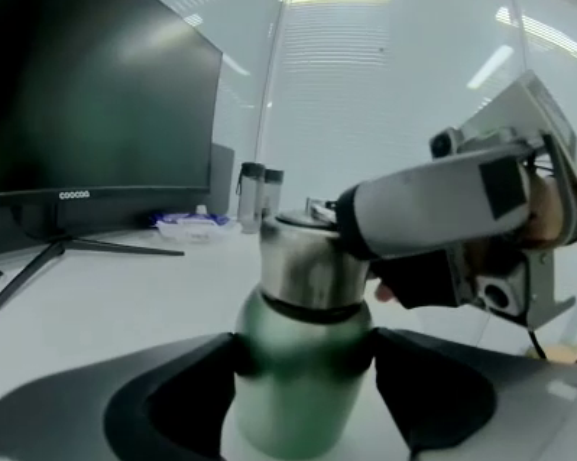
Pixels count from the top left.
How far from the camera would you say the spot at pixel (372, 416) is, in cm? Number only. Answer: 12.2
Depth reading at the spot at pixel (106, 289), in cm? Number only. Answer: 22.4
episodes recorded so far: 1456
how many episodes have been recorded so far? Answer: 1456 episodes
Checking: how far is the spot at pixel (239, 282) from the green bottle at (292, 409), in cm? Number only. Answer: 25.9
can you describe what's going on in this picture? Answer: a gripper's dark jaws are around a green container with a silver top, on a white table. another gripper-like device reaches in from the right near the top of it. a monitor, a soft packet and a couple of bottles sit further back.
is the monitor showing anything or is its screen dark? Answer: the screen is dark
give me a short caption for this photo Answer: two grippers at work on a tabletop
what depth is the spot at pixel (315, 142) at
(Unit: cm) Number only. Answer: 87.3
